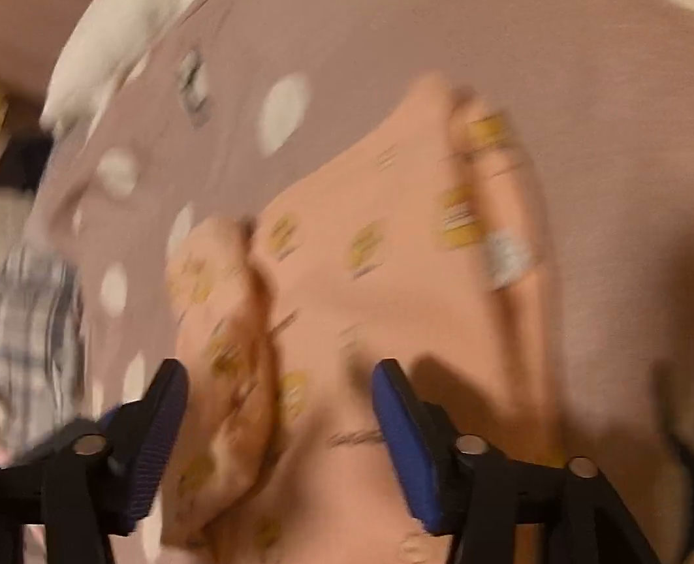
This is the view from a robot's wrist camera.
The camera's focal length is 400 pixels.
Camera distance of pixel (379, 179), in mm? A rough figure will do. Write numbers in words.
One hundred seventy-seven millimetres
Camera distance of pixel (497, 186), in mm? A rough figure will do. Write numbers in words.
One hundred thirty-nine millimetres
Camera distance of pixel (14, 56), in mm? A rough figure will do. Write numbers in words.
Nine hundred eighty-two millimetres
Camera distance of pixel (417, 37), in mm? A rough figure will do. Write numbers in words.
Two hundred seven millimetres
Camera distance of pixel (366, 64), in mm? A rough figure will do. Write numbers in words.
Two hundred thirty-nine millimetres
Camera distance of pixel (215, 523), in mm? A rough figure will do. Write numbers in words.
One hundred eighty-four millimetres
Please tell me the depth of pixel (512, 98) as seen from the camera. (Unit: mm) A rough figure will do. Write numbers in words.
One hundred forty-nine millimetres
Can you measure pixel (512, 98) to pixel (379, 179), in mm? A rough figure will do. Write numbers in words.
Seventy-one millimetres
